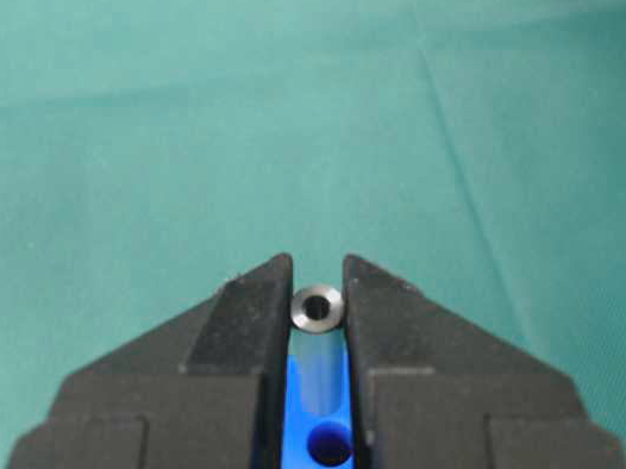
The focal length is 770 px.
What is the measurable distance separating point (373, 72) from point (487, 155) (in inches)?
2.71

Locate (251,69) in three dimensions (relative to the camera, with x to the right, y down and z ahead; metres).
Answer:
(-0.029, -0.077, 0.364)

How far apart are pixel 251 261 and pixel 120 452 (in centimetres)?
22.8

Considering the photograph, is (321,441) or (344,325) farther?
(321,441)

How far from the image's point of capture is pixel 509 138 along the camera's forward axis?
336mm

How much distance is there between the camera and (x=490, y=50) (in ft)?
1.199

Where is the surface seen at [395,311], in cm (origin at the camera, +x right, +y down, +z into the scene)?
(1.3, 1.2, 11.8)

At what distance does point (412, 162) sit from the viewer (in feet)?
1.086

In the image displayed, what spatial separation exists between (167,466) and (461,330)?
49 mm

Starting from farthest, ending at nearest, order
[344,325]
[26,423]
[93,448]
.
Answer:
[26,423], [344,325], [93,448]

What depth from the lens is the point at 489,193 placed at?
1.053ft

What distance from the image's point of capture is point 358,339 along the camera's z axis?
11.6 centimetres

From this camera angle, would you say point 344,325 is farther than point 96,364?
Yes

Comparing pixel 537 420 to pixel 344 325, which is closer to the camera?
pixel 537 420

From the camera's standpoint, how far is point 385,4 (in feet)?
1.263

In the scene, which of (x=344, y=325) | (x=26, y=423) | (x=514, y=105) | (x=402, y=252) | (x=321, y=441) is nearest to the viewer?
(x=344, y=325)

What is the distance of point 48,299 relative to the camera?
301 mm

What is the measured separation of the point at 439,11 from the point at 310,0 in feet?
0.211

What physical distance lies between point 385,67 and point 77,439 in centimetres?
30.4

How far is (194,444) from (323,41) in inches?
12.38

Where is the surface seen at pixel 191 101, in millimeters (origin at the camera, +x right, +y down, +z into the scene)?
(-56, -61, 355)

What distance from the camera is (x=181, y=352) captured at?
101mm

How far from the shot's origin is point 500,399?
89 millimetres
